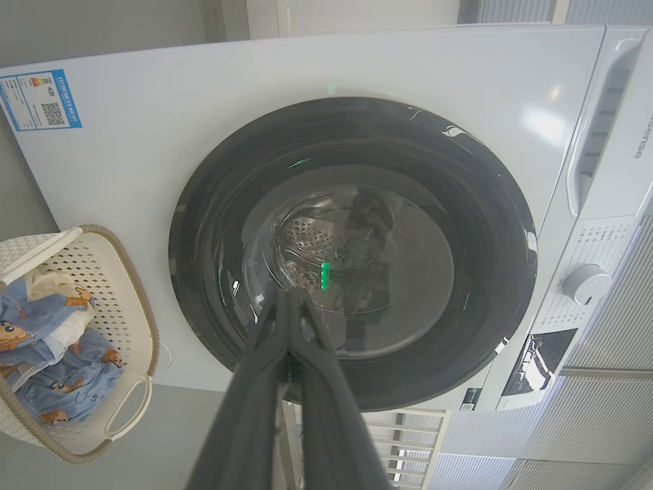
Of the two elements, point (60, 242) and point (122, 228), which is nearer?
point (60, 242)

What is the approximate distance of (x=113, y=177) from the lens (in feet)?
1.329

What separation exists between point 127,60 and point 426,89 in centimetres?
31.4

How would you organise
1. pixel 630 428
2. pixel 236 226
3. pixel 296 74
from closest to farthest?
1. pixel 296 74
2. pixel 236 226
3. pixel 630 428

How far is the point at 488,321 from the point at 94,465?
2.331 ft

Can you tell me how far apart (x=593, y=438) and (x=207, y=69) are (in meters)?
2.428

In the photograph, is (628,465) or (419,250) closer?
(419,250)

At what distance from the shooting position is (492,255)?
1.315ft

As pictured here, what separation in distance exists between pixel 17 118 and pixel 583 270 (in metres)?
0.734

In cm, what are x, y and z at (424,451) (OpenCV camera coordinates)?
(53.2, 112.5, 187.3)

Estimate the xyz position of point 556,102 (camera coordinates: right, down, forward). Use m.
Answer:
(0.224, -0.140, 0.336)

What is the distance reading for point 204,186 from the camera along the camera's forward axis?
37.4 centimetres

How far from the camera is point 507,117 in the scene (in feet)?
1.132

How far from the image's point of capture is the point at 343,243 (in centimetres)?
49.5

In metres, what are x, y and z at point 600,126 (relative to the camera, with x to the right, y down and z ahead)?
(0.277, -0.119, 0.349)

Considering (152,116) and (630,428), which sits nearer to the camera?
(152,116)

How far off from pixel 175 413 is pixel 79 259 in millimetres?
600

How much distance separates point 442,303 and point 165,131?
0.416m

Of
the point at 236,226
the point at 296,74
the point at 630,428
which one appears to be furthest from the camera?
the point at 630,428

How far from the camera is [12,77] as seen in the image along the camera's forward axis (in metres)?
0.345

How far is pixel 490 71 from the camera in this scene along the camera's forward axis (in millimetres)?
324

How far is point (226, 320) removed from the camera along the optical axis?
0.488 meters

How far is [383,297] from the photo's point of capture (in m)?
0.524
